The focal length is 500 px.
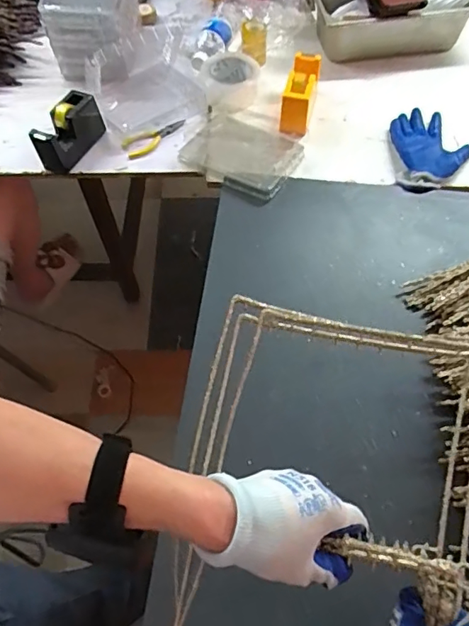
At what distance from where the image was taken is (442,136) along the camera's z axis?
899 millimetres

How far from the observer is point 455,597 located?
39.1 cm

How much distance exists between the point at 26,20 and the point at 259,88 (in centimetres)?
53.9

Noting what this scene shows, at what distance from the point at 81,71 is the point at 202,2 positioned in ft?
1.095

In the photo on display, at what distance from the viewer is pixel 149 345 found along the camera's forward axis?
1.523m

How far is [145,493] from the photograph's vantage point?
0.332m

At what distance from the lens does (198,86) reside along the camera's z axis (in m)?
0.972

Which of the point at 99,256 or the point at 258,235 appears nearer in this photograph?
the point at 258,235

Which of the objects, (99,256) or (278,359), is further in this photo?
(99,256)

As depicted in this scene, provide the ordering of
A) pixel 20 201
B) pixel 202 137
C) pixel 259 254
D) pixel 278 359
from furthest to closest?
pixel 20 201
pixel 202 137
pixel 259 254
pixel 278 359

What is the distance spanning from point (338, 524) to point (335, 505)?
1.4cm

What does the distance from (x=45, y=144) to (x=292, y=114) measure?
42.5cm

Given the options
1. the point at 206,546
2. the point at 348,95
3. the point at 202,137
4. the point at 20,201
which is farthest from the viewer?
the point at 20,201

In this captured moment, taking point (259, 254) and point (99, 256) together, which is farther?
point (99, 256)

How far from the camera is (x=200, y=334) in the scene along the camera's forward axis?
729 mm

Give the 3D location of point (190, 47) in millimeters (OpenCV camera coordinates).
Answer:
(-88, -535, 1017)

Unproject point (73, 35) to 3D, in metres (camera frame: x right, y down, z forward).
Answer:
(-0.297, -0.510, 0.927)

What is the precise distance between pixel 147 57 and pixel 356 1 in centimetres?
41.9

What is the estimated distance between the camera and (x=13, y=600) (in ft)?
1.789

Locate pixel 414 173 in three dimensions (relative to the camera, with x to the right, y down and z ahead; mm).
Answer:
(302, -234, 845)

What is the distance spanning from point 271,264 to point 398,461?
1.110ft

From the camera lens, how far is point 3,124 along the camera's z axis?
94.6 cm

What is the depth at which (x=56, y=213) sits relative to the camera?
5.190 ft
